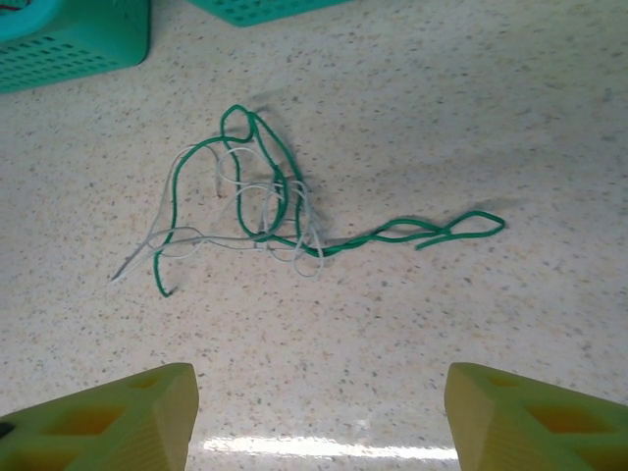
How far does the TCP still need to travel forward to reach the level of the teal basket at 53,39? 0.210 m.
Must the jaws be moved left so they line up with the teal basket at 53,39? Answer yes or no. Yes.
From the wrist camera's point of view, how high or low is the teal basket at 53,39 relative to the gripper's aim? Up: 0.079 m.
